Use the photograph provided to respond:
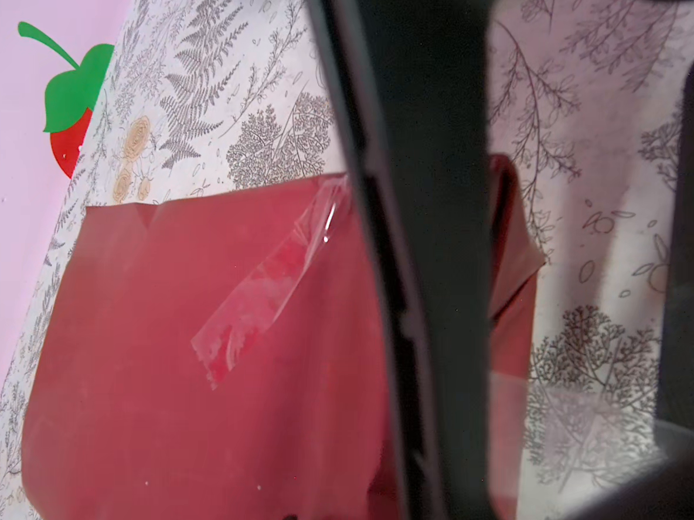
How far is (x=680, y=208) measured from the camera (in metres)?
0.082

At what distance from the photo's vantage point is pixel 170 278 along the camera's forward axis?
0.472 feet

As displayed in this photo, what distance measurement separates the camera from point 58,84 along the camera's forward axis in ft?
1.481

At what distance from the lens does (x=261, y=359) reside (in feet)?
0.362

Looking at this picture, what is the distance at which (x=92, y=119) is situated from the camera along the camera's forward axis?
445 millimetres

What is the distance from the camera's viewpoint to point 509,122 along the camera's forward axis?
17.4cm

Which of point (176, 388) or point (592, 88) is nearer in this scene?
point (176, 388)

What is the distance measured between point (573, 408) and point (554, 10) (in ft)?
0.503

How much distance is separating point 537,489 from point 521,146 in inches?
4.91

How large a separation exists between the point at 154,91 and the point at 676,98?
37.8 centimetres

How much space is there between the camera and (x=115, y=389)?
146 millimetres

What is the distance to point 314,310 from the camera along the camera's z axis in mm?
104

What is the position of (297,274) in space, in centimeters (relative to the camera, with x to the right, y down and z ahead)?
(-1.4, 0.4, 11.1)

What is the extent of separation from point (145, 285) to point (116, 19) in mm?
452

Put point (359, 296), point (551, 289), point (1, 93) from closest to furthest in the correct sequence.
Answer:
1. point (359, 296)
2. point (551, 289)
3. point (1, 93)

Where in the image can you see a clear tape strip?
(258, 290)

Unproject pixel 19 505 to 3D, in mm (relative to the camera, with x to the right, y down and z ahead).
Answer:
(-285, 200, 331)

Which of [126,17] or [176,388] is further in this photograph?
[126,17]
